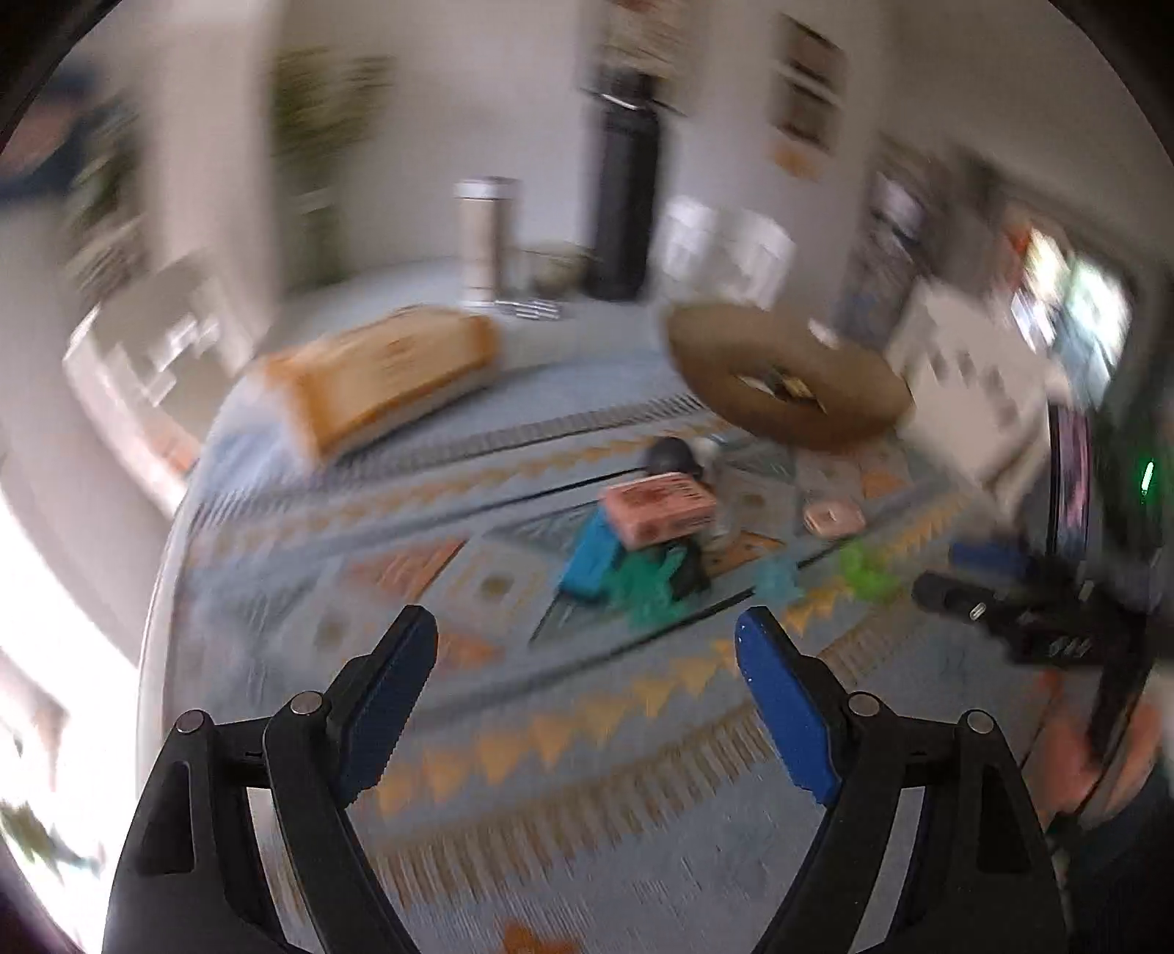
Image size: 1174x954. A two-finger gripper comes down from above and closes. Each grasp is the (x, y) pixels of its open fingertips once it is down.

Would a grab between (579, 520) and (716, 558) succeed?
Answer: Yes

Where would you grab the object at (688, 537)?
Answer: [[582, 515], [719, 566]]

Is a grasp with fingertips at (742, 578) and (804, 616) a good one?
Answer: Yes

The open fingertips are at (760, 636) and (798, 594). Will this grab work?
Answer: No

